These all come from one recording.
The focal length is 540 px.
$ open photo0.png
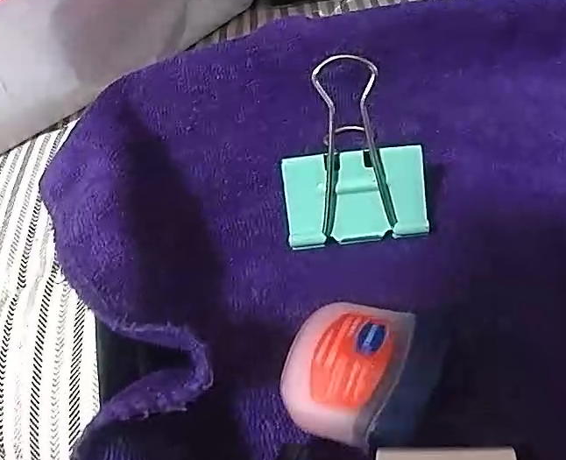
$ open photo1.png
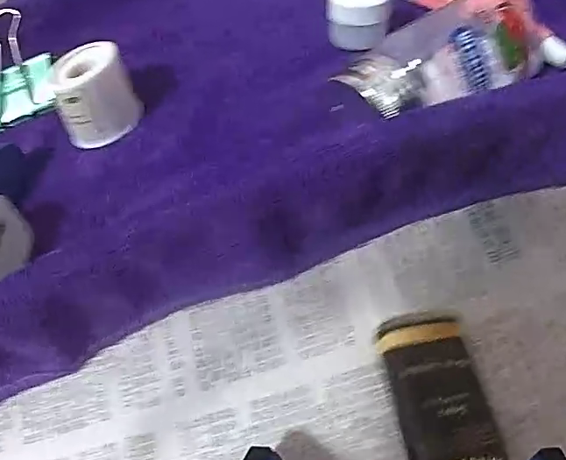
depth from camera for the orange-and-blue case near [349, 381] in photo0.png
11.2 centimetres or so.

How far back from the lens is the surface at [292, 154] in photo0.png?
Somewhere near 18.6 centimetres.

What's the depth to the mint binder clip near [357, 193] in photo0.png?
Around 15.5 centimetres.

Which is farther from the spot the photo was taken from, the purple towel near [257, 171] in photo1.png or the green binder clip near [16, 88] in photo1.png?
The green binder clip is the more distant one.

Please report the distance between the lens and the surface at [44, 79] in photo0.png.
It's about 21.2 centimetres away.

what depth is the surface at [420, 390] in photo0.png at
Estimated at 10.9 centimetres.

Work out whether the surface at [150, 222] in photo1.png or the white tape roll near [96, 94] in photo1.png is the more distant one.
The white tape roll near [96, 94] in photo1.png is deeper.

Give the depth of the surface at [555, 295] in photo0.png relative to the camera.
13.5 centimetres or so.

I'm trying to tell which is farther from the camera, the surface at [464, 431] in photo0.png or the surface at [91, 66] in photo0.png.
The surface at [91, 66] in photo0.png.

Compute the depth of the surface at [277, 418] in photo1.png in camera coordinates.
Maybe 12.9 centimetres.

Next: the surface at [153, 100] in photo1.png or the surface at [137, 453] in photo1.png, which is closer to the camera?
The surface at [137, 453] in photo1.png is closest.

